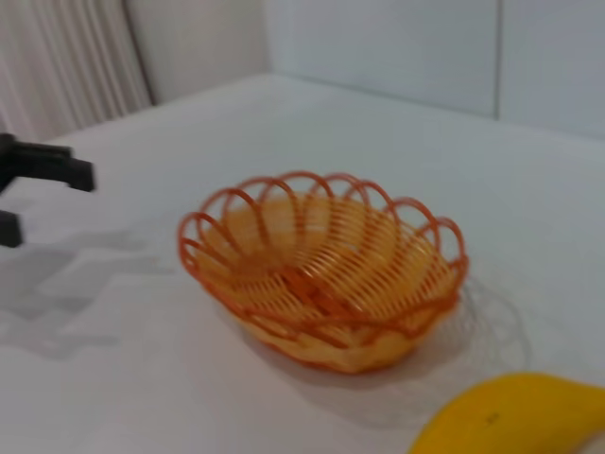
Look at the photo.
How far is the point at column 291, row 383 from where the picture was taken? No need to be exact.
26 centimeters

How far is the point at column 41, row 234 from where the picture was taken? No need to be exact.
46 centimeters

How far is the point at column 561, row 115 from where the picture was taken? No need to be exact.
46 centimeters

